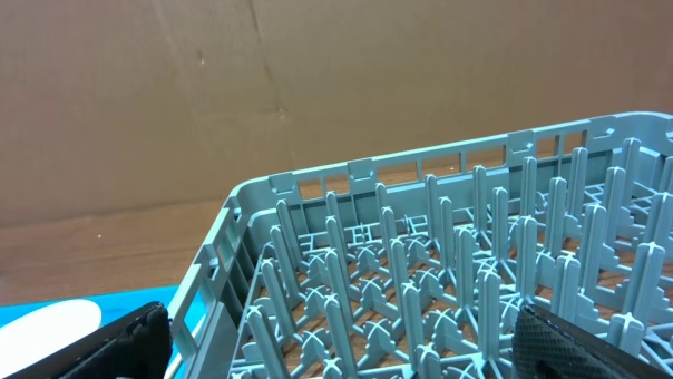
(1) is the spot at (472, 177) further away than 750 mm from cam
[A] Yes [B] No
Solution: B
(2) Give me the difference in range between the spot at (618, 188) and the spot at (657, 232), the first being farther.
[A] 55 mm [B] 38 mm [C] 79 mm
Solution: A
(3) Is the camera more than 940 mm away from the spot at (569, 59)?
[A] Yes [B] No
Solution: B
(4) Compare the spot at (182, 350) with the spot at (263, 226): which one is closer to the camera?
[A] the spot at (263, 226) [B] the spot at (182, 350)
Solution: B
